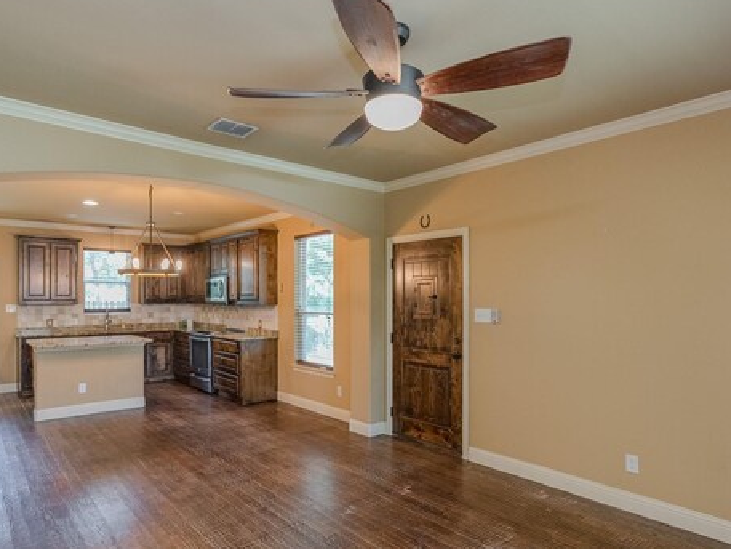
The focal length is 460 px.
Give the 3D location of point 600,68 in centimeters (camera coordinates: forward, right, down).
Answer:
(267, 130, -114)

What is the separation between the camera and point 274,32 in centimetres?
227

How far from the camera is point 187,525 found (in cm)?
295

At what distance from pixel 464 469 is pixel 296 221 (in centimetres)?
388

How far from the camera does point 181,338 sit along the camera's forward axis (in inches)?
320

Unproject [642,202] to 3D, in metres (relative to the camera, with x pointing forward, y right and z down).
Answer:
(3.36, 1.95, -0.50)

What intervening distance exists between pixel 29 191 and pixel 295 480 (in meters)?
4.52

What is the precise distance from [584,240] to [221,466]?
3.61 metres

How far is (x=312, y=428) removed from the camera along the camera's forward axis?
525 centimetres

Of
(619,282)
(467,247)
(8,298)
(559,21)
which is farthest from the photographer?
(8,298)

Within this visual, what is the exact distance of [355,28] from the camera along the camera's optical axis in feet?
5.33

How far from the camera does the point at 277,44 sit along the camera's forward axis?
237 centimetres

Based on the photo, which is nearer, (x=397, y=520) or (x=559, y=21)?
(x=559, y=21)

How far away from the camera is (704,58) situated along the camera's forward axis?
2.59 metres

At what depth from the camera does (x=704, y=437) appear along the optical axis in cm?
300

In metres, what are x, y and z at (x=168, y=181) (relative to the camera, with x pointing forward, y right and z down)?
(3.74, -1.62, -0.75)

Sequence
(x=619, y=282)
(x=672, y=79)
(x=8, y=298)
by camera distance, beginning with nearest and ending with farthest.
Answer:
(x=672, y=79), (x=619, y=282), (x=8, y=298)

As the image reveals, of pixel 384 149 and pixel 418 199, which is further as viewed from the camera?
pixel 418 199

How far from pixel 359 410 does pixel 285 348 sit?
6.02ft

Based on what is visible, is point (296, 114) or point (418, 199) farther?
point (418, 199)

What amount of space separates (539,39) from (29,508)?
4.45 meters

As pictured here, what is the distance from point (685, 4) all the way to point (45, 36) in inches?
117

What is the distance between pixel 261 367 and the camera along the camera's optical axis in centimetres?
654
